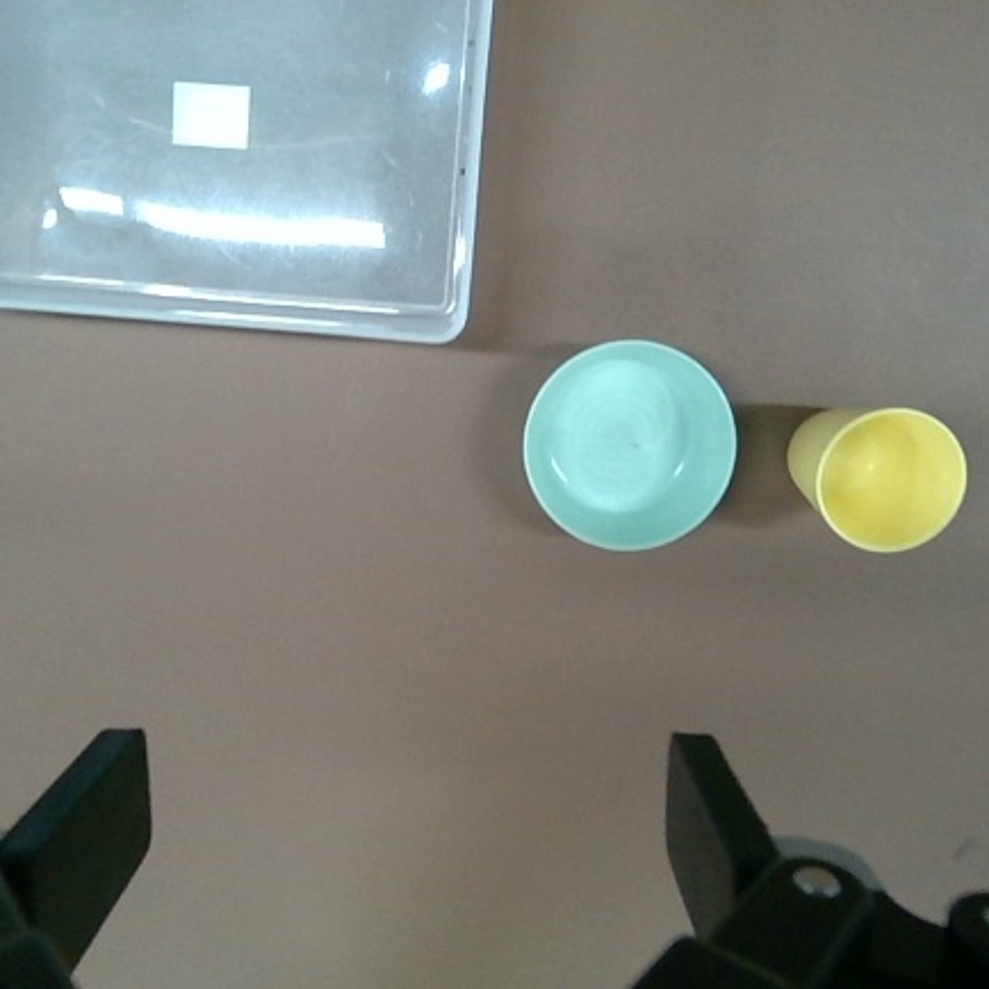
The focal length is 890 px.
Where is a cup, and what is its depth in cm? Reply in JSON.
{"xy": [889, 479], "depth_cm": 50.9}
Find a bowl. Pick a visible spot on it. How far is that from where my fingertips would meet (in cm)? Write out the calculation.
Where the fingertips would meet: pixel (407, 785), depth ~ 16.4 cm
Bowl: pixel (630, 443), depth ~ 54.2 cm
Ahead = object depth - fingertip depth = 54.2 - 16.4 = 37.8 cm
Right of the fingertips ~ 11.3 cm
Down from the fingertips ~ -6.8 cm
Total distance = sqrt(ahead**2 + right**2 + down**2) = sqrt(37.8**2 + 11.3**2 + (-6.8)**2) = 40.0 cm
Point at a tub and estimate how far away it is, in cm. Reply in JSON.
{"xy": [295, 126], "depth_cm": 51.8}
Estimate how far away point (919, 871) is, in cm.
58.4
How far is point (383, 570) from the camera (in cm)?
56.2
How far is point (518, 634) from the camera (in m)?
0.566
